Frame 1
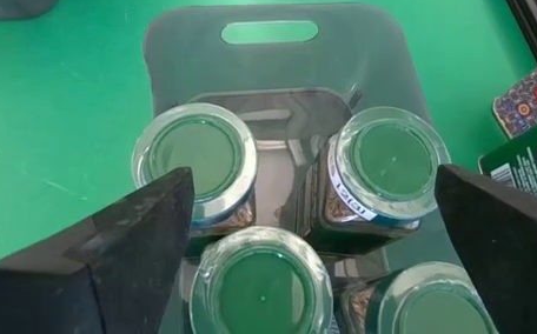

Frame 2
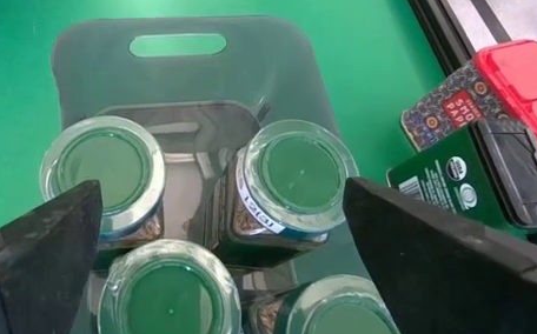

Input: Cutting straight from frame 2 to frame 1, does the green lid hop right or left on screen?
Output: Right
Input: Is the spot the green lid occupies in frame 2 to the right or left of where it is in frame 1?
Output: Left
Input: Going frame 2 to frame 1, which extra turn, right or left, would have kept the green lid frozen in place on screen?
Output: Right
